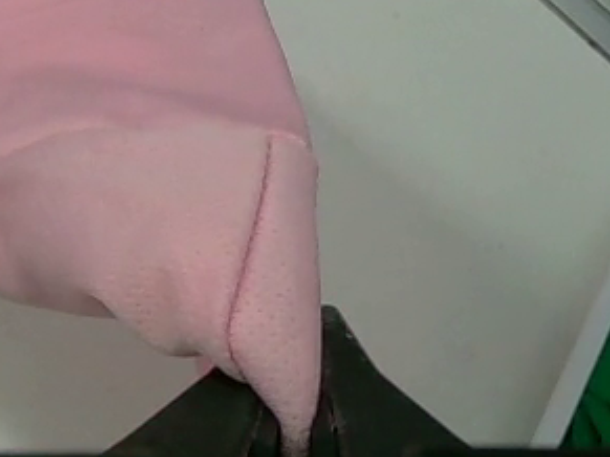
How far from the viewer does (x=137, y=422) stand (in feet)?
1.617

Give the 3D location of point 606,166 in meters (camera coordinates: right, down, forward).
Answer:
(0.213, -0.044, 0.583)

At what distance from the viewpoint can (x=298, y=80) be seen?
0.565 m

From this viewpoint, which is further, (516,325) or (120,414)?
(516,325)

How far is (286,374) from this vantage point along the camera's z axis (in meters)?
0.103

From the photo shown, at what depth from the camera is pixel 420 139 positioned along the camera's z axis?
56.7 cm

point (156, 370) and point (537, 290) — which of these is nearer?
point (156, 370)

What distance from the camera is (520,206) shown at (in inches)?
22.26

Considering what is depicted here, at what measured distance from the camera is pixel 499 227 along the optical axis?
559 millimetres

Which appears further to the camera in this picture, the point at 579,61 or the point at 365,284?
the point at 579,61

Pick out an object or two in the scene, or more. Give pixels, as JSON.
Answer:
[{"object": "pink shirt", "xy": [11, 103]}]

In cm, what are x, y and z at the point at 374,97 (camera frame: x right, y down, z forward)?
(4.8, -9.1, 57.0)

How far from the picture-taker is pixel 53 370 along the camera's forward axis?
493 millimetres

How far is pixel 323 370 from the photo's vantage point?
106 millimetres

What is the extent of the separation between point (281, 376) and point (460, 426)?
0.443 metres

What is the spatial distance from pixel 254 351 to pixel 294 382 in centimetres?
1.2

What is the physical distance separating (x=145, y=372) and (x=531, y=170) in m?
0.292

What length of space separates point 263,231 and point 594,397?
1.318 feet
